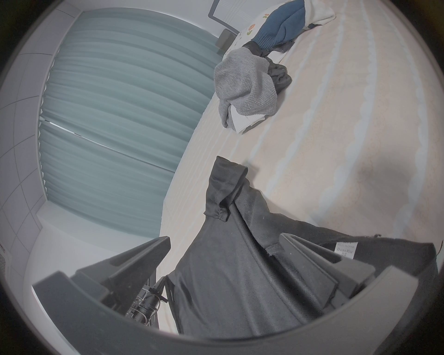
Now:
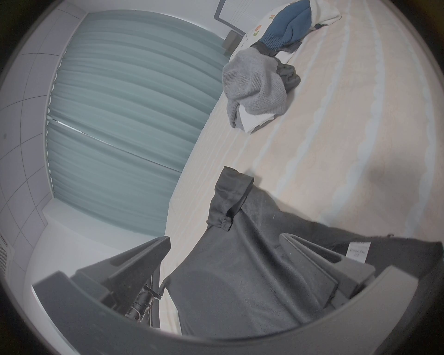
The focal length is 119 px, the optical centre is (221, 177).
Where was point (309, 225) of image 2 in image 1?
[297, 224]
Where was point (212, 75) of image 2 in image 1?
[205, 74]
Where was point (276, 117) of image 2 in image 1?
[267, 118]
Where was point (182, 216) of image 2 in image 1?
[176, 217]
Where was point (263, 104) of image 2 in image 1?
[254, 105]
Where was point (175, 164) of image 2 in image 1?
[168, 165]
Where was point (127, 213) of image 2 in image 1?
[122, 215]
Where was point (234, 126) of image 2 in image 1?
[226, 126]
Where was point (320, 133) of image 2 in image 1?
[310, 134]
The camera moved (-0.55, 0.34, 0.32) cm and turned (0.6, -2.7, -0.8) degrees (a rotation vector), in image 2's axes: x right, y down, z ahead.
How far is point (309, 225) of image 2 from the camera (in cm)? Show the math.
Same point in image 1: (297, 224)
Lens distortion: too large to triangulate
Depth by eye ~ 10.3 cm
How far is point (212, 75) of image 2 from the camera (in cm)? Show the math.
Same point in image 1: (205, 74)
Lens distortion: too large to triangulate
Depth by eye ~ 106.2 cm
